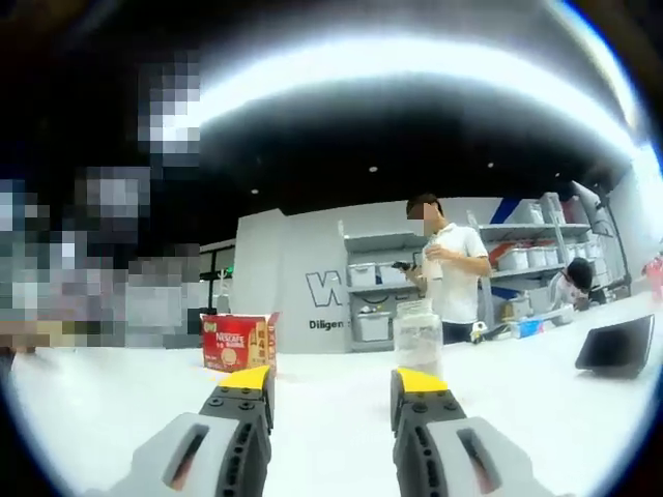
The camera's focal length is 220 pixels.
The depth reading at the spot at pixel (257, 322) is 0.55 metres.
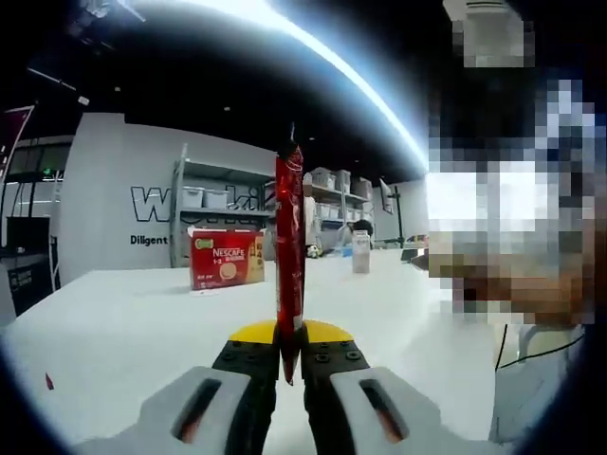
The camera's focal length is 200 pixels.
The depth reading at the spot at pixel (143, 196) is 2.03 metres.
